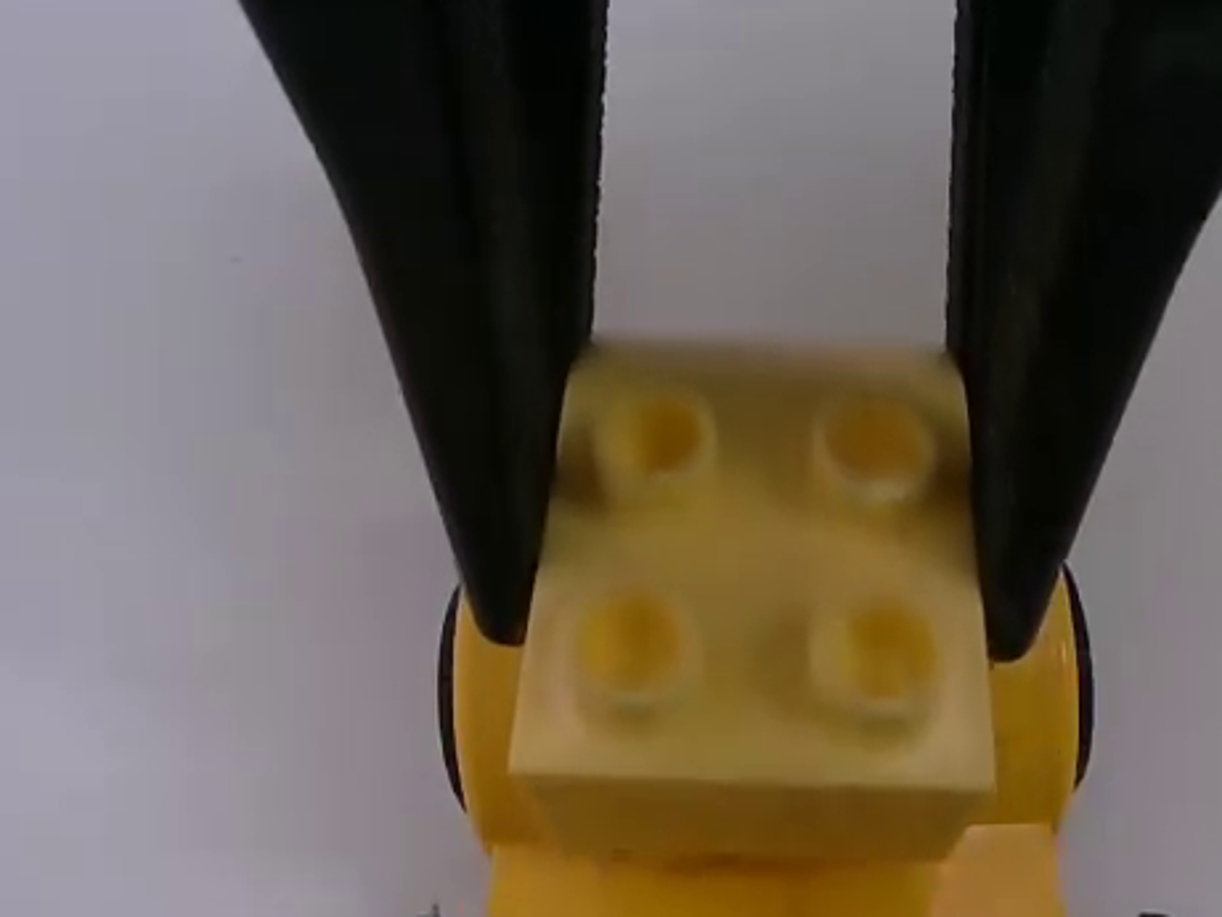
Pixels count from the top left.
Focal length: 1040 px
What's the grasp width for the yellow block @ [754, 661]?
Answer:
approx. 0.033 metres
